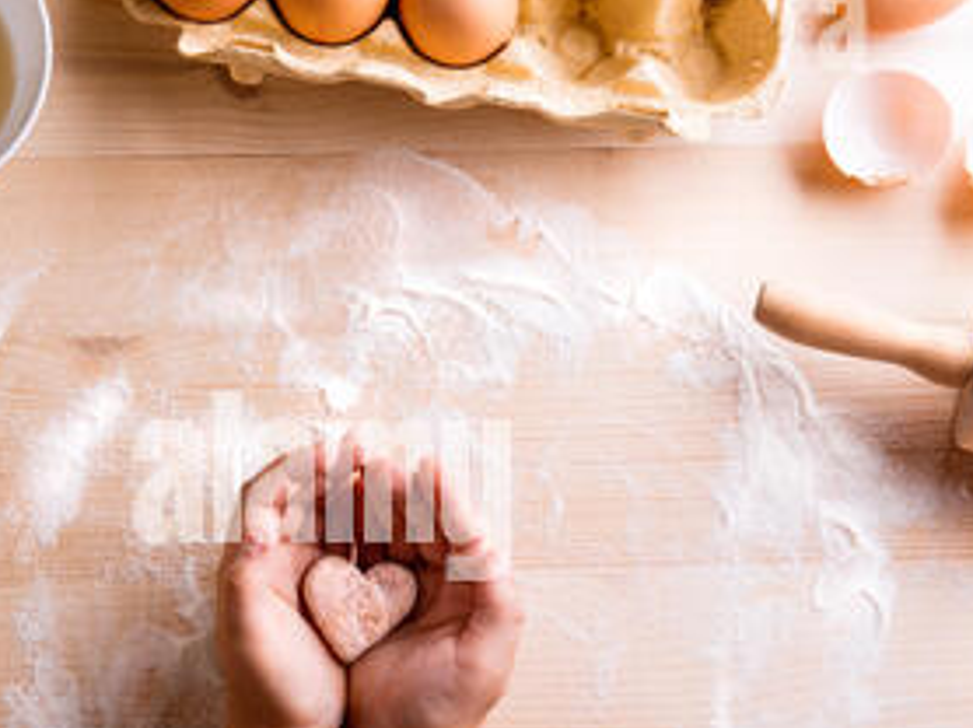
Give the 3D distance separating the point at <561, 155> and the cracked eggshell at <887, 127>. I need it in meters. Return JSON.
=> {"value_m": 0.121}
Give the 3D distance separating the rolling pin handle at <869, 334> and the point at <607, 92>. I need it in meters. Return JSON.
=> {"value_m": 0.125}
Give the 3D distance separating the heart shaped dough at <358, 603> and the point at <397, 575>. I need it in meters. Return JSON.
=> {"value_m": 0.018}
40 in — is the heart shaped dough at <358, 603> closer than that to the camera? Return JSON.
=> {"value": true}
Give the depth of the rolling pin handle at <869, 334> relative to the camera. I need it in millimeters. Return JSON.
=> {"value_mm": 572}
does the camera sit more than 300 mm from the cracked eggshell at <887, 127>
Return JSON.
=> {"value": true}
